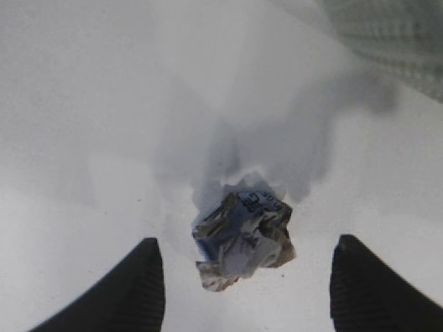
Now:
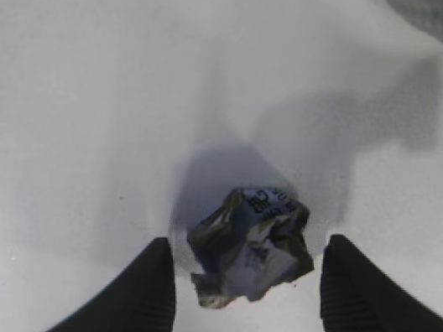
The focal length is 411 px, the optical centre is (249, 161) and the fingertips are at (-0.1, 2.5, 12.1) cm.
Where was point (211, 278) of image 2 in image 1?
[211, 264]
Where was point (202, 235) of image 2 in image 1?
[204, 229]
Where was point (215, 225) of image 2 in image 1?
[215, 221]
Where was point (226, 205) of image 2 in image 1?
[224, 205]
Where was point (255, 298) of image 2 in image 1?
[247, 275]
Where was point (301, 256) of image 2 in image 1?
[284, 243]
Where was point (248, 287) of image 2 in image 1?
[242, 269]
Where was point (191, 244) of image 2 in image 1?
[195, 237]
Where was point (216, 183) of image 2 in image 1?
[216, 188]
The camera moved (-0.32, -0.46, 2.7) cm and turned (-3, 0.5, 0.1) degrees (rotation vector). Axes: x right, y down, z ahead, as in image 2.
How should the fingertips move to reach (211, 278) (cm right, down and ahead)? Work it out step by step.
In image 1: (211, 264)
Lens distortion: small
Without the rotation = (211, 264) rotated by (3, -0.5, -0.1) degrees = (208, 242)
Shift in y = 242 - 278 = -36 px
Pixels from centre = 242 - 161 = 81 px
Depth = (focal length × move down - pixels from centre × move ahead) / shift = (411 × (-0.46) - 81 × 2.7) / (-36) = (-189.06 - 218.7) / (-36) = -407.76 / (-36) = 11.3 cm
Right of the camera = (x - centre x) × depth / focal length = (211 - 249) × 11.3 / 411 = -1.0 cm
Down from the camera = (y - centre y) × depth / focal length = (278 - 161) × 11.3 / 411 = 3.2 cm
Offset = (right, down, depth) - fingertips = (-1.0, 3.2, 11.3) - (-0.1, 2.5, 12.1) = (-0.9, 0.7, -0.8) cm
Between the fingers? yes
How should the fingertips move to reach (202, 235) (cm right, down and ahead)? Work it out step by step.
In image 1: (204, 229)
Lens distortion: small
Without the rotation = (204, 229) rotated by (3, -0.5, -0.1) degrees = (201, 207)
Shift in y = 207 - 235 = -28 px
Pixels from centre = 207 - 161 = 46 px
Depth = (focal length × move down - pixels from centre × move ahead) / shift = (411 × (-0.46) - 46 × 2.7) / (-28) = (-189.06 - 124.2) / (-28) = -313.26 / (-28) = 11.2 cm
Right of the camera = (x - centre x) × depth / focal length = (202 - 249) × 11.2 / 411 = -1.3 cm
Down from the camera = (y - centre y) × depth / focal length = (235 - 161) × 11.2 / 411 = 2.0 cm
Offset = (right, down, depth) - fingertips = (-1.3, 2.0, 11.2) - (-0.1, 2.5, 12.1) = (-1.2, -0.5, -0.9) cm
Between the fingers? yes
